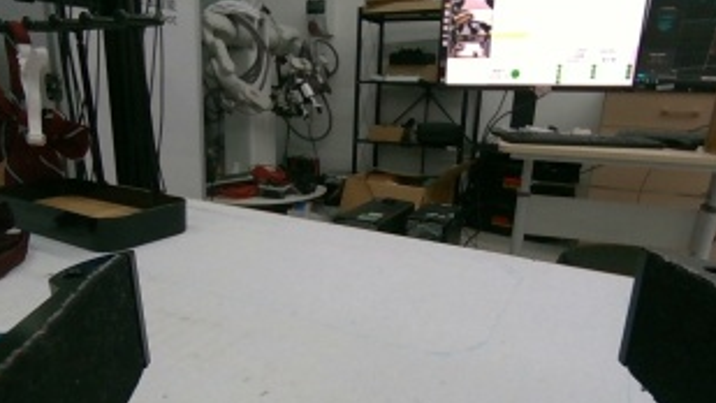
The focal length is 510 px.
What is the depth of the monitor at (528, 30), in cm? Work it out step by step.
Real size ≈ 58.1 cm
Endpoints: (443, 30), (640, 30)
Apparent size = 640 - 443 = 197 px
Distance from the camera = focal length * real size / apparent size = 510 * 58.1 / 197 = 150.4 cm
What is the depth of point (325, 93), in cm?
325.3
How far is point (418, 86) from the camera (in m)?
3.140
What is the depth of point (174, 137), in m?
2.388
